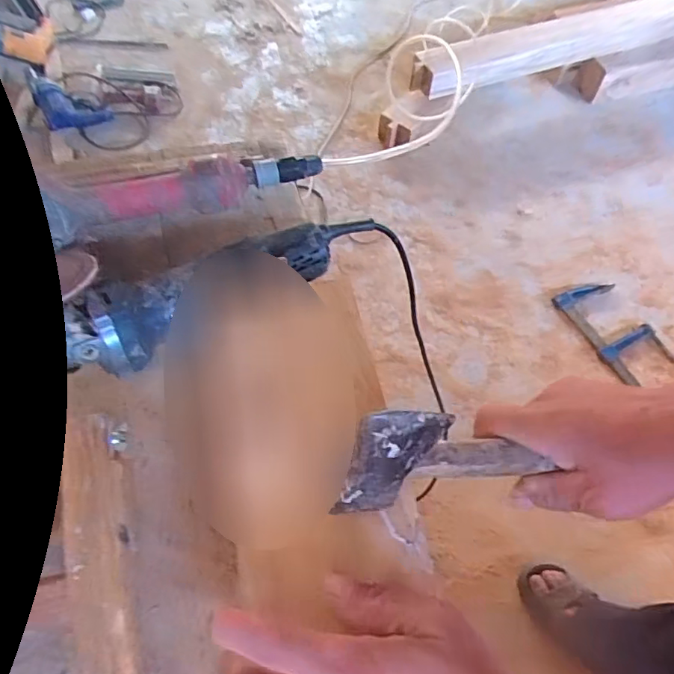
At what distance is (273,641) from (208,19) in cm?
204.8

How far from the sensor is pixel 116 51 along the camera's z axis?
68.49 inches

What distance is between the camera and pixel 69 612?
321mm

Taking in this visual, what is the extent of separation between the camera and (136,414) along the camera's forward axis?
1.460ft

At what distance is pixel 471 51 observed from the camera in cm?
153.6

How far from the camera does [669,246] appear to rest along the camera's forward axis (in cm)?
155.4

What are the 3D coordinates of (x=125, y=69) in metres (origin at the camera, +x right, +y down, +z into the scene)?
(-0.646, -0.820, 1.669)

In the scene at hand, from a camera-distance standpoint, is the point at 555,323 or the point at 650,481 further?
the point at 555,323

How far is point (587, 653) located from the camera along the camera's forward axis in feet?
3.107

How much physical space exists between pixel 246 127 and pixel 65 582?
1.553 m

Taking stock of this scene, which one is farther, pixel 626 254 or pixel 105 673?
pixel 626 254

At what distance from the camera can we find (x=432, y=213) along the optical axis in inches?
60.42

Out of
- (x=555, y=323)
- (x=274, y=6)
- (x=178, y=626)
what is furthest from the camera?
(x=274, y=6)

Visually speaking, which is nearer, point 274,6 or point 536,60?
point 536,60

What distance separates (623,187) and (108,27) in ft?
5.658

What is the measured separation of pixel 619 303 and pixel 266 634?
55.09 inches

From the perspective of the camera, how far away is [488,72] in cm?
159.3

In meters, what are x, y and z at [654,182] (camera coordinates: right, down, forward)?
(0.981, -0.476, 1.682)

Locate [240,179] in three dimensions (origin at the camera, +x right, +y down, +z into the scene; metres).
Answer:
(-0.085, -0.139, 0.482)

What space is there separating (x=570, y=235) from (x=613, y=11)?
0.765m

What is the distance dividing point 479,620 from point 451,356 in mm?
567

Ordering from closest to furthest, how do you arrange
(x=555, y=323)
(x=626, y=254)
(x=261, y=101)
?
(x=555, y=323), (x=626, y=254), (x=261, y=101)

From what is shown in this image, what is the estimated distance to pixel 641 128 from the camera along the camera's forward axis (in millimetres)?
1787
